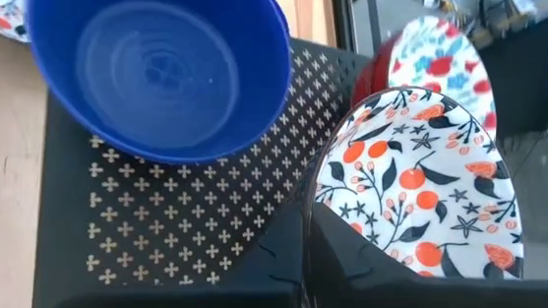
Input: Give me the depth of the patterned bowl located at (423, 184). (Unit: metres) Number only.
Output: 0.163
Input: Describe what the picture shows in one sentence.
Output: A plain blue bowl sits on a dark mat with small light crosses, with colourfully patterned bowls to the right near the dark gripper.
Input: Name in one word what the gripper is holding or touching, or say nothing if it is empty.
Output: bowl
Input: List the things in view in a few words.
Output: blue bowl, patterned bowls, dark patterned mat
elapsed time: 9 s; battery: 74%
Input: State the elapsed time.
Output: 9 s
